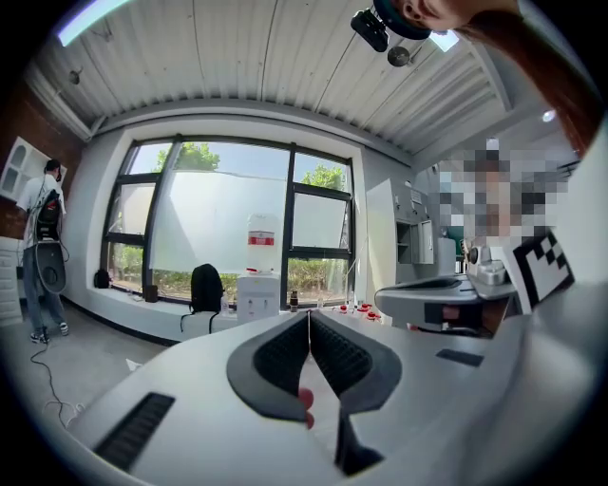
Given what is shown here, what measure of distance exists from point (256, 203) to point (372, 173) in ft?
5.365

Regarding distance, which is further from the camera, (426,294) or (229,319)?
(229,319)

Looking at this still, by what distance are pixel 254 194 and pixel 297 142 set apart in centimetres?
97.6

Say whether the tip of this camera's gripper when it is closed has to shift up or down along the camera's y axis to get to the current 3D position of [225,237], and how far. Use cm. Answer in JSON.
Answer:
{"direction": "up", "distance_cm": 9.6}

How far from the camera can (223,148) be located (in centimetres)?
160.0

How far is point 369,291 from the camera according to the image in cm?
154.0

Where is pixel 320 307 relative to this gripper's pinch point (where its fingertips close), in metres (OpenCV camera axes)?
(0.171, 0.750, 1.547)

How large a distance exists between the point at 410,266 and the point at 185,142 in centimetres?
324.3

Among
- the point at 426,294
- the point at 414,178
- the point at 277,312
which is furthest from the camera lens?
the point at 414,178

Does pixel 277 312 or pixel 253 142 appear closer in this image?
pixel 277 312

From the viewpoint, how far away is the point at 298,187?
5.865 ft

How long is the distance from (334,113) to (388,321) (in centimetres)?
256.5

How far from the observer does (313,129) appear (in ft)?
5.327

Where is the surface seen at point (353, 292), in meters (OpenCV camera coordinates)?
(0.631, 0.679, 1.781)

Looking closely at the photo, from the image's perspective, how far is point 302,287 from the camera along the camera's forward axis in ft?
5.628

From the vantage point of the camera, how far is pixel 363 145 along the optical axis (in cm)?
184.1

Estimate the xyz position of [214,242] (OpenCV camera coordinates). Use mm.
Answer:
(-1051, 12, 1484)

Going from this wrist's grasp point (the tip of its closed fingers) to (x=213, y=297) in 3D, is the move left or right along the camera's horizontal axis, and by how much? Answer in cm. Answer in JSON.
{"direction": "left", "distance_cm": 90.4}

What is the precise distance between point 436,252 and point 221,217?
2676 millimetres

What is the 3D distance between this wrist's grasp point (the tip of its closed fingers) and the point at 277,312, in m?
1.006

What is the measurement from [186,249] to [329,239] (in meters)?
1.759

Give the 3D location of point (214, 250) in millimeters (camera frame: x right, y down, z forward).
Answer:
(-1046, 99, 1477)

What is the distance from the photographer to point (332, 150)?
1.911 meters

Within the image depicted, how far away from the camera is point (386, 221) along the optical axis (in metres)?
1.376

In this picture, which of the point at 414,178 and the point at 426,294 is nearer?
the point at 426,294

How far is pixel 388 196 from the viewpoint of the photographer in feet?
4.439

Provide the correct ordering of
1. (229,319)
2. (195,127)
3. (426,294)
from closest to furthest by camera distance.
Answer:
(426,294) < (229,319) < (195,127)
